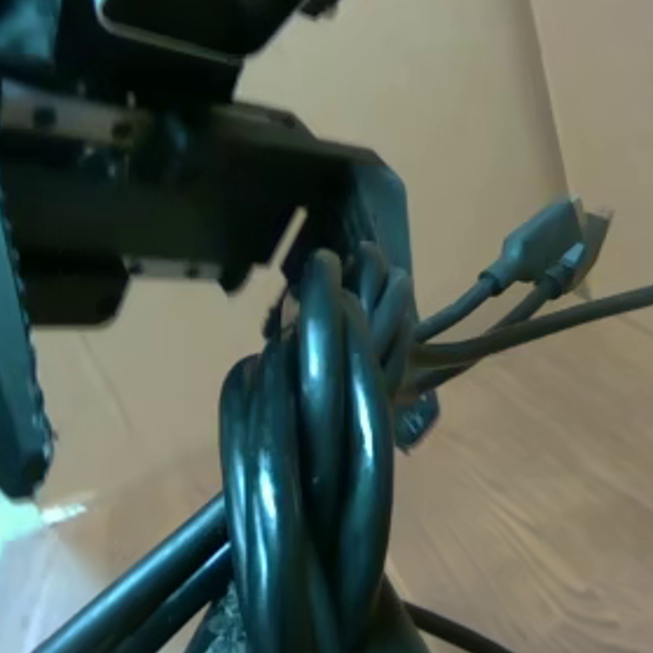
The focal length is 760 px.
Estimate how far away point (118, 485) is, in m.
0.981
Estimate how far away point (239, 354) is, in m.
0.973
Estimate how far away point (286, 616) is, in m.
0.069
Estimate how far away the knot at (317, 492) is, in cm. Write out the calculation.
Real span: about 1.8 cm
Endpoints: (224, 481), (392, 501)
Apparent span = sqrt((392 - 224)^2 + (501 - 481)^2) = 169 px
Depth = focal length * real span / apparent span = 760 * 1.8 / 169 = 8.1 cm
